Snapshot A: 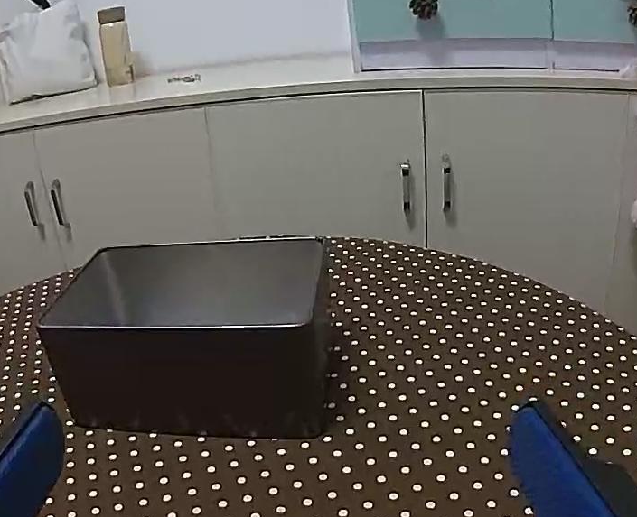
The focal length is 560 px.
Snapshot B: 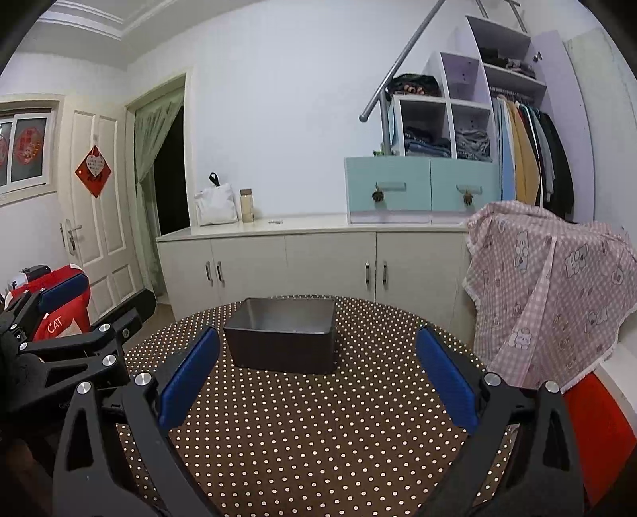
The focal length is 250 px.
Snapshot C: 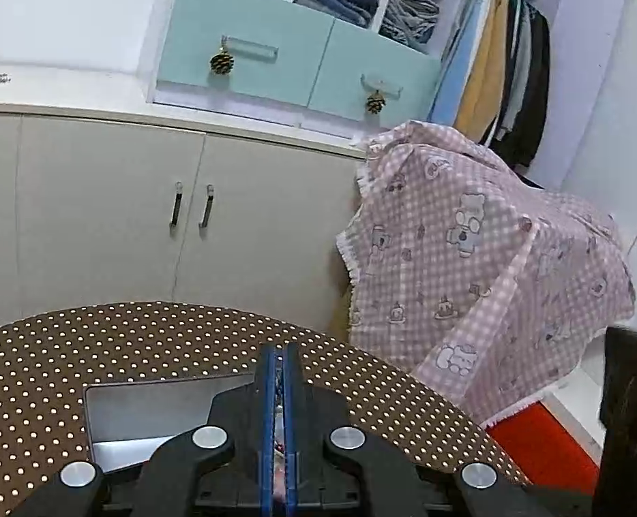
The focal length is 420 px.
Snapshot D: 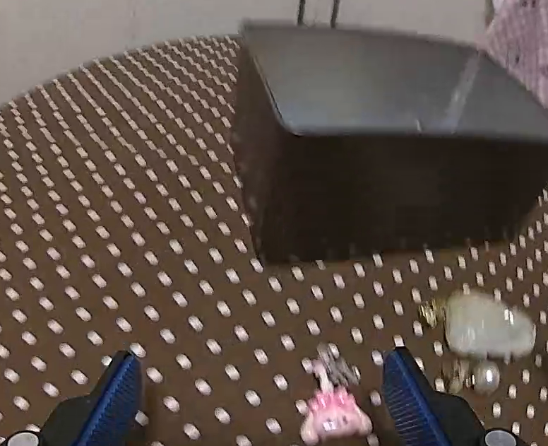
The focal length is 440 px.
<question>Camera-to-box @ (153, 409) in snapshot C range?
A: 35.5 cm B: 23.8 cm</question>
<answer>B: 23.8 cm</answer>
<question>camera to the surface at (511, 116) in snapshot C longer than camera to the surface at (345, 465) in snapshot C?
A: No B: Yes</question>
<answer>B: Yes</answer>
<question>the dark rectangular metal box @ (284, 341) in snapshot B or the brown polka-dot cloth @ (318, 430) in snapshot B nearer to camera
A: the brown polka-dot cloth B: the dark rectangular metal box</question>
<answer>A: the brown polka-dot cloth</answer>
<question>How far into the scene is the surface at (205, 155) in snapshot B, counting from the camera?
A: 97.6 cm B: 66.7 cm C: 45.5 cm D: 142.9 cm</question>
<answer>D: 142.9 cm</answer>
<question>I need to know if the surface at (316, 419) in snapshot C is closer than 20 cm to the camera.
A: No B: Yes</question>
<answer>B: Yes</answer>
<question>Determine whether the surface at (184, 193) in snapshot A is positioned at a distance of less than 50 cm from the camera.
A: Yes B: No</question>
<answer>B: No</answer>
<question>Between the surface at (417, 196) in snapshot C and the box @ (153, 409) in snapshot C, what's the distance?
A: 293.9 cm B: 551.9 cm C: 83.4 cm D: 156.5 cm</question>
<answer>C: 83.4 cm</answer>
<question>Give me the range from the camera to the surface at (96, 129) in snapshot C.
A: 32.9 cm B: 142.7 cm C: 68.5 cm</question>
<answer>C: 68.5 cm</answer>
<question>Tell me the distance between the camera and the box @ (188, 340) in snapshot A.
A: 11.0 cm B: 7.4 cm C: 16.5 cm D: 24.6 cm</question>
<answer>D: 24.6 cm</answer>
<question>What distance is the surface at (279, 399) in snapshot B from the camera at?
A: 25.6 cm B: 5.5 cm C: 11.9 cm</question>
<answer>A: 25.6 cm</answer>
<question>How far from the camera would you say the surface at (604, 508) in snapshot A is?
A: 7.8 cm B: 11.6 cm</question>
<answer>A: 7.8 cm</answer>
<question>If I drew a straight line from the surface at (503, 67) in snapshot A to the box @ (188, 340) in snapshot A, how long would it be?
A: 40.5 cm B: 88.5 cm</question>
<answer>B: 88.5 cm</answer>
